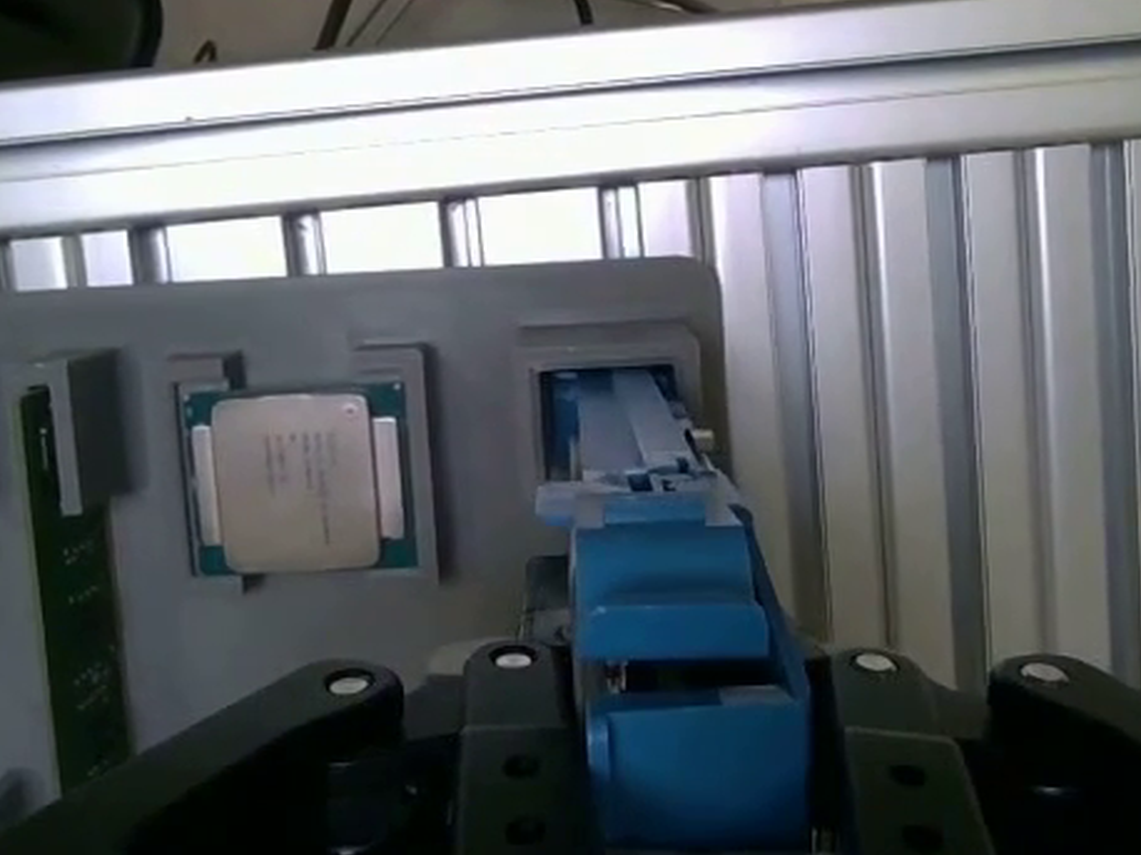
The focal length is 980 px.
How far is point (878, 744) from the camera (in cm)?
8.1
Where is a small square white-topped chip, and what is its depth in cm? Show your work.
Position in the image: (297, 484)
Edge pixels: (288, 393), (302, 570)
Apparent size = sqrt((302 - 288)^2 + (570 - 393)^2) = 178 px
True size ≈ 4.3 cm
Depth = focal length * true size / apparent size = 980 * 4.3 / 178 = 23.7 cm
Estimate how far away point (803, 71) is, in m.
0.240
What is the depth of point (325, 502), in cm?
22.9
